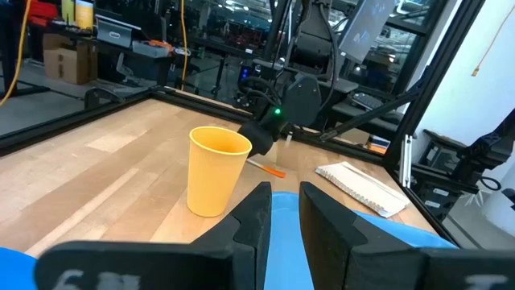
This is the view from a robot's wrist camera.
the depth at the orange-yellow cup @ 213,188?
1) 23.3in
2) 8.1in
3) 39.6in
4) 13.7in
4

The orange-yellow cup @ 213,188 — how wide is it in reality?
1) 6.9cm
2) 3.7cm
1

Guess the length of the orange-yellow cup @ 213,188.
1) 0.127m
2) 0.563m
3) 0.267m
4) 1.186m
1

